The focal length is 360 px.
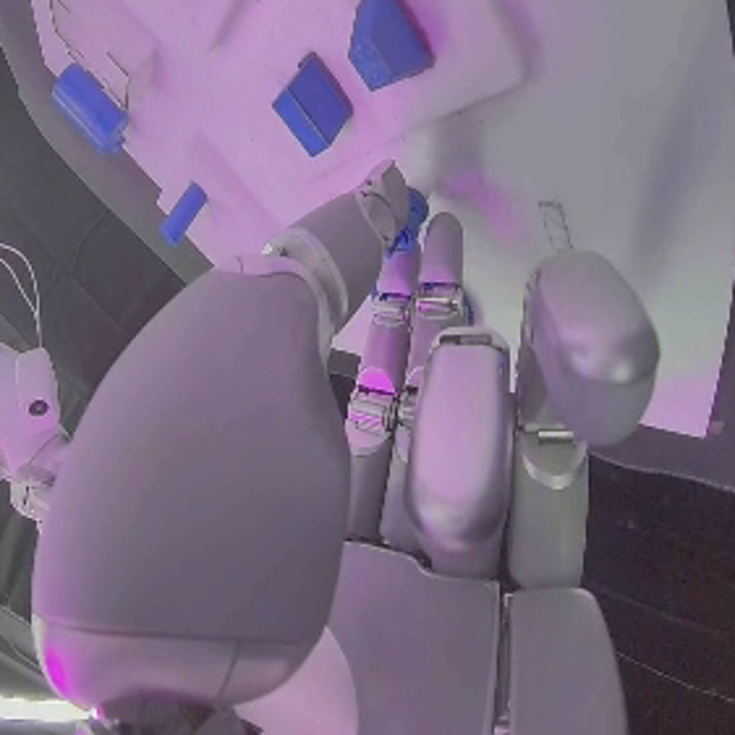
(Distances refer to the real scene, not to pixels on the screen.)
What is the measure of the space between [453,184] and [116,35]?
0.182m

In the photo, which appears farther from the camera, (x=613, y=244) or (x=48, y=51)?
(x=48, y=51)

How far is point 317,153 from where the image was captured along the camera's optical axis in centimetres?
11.2

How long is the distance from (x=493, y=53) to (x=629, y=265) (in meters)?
0.078

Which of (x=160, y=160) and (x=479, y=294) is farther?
(x=160, y=160)

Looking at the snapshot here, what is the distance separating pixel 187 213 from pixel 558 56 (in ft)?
0.728

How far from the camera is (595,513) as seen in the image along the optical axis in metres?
0.609

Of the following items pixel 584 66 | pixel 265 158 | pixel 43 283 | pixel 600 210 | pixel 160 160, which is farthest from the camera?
pixel 43 283

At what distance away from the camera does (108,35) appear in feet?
0.388

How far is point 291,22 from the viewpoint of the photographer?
0.303 ft

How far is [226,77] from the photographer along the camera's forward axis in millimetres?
133

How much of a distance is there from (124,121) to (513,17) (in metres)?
0.280

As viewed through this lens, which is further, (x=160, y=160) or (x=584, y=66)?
(x=160, y=160)

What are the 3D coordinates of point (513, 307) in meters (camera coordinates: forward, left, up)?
(0.165, -0.071, 0.022)

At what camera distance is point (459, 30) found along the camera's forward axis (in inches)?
2.91

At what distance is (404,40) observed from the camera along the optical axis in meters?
0.077

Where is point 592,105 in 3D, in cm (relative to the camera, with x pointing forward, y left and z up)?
(7.7, -6.4, 5.5)

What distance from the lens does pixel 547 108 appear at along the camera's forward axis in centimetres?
8.5

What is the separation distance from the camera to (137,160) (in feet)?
0.896

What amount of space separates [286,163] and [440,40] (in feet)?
0.352

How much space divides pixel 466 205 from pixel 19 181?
147.1 centimetres

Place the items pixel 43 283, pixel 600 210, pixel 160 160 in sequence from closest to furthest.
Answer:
pixel 600 210 < pixel 160 160 < pixel 43 283

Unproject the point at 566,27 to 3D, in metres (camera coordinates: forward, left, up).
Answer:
(0.065, -0.052, 0.064)
